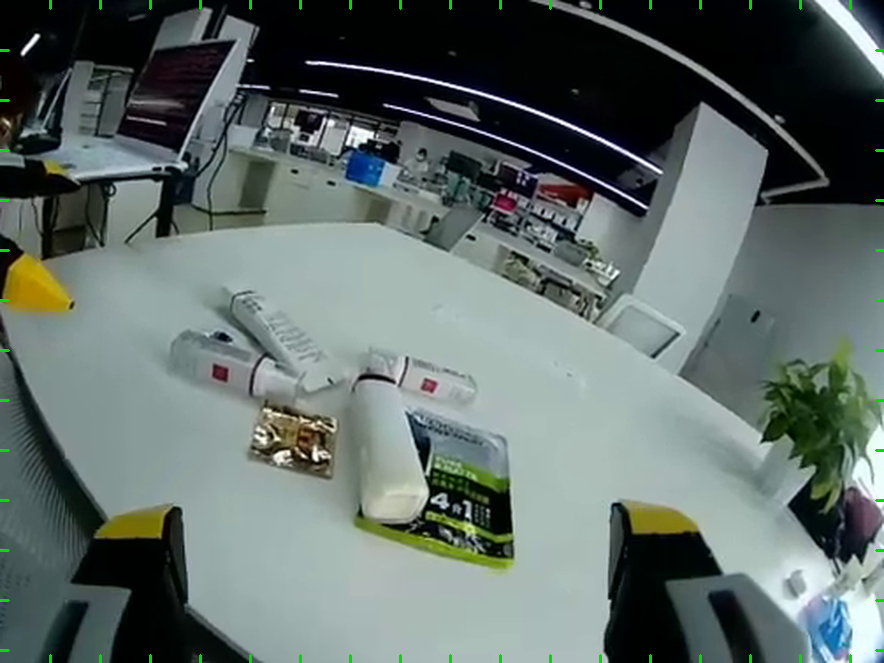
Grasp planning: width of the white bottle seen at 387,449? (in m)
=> 0.044 m.
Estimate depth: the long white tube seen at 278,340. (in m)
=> 0.355 m.
